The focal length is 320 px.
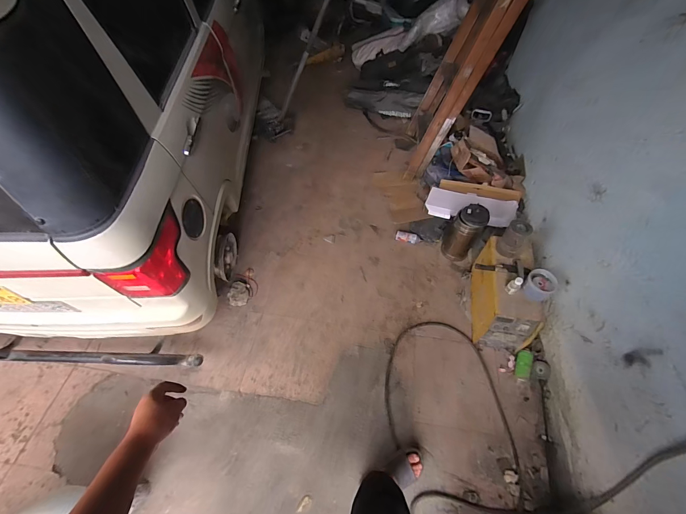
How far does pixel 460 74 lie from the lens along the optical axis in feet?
5.880

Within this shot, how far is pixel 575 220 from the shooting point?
4.876ft

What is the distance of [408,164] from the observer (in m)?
2.237

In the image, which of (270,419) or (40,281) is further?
(270,419)

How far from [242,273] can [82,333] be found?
29.00 inches

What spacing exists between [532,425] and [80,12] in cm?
206.4

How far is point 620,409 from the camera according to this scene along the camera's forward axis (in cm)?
109.2

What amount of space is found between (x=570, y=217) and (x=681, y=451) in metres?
1.000

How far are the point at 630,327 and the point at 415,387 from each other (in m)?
0.834

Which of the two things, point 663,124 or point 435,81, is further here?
point 435,81

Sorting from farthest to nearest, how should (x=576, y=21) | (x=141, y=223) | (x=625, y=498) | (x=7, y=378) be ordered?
(x=576, y=21)
(x=7, y=378)
(x=625, y=498)
(x=141, y=223)

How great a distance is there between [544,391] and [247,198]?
2.036 meters

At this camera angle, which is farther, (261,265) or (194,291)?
(261,265)

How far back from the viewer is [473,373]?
4.896 ft

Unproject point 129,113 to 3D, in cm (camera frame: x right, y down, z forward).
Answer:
(-60.6, -40.6, 89.9)

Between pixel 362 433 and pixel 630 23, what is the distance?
212.1cm

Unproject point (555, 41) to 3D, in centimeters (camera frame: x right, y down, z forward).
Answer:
(134.3, -136.4, 200.9)

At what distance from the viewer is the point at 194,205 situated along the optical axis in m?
1.167

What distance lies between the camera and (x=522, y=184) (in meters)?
2.058

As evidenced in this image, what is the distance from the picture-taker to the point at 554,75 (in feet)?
6.479

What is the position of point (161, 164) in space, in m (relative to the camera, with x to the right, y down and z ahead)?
(-0.569, -0.291, 0.994)

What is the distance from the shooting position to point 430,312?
66.34 inches

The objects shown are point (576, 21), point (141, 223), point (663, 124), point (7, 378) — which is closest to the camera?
point (141, 223)
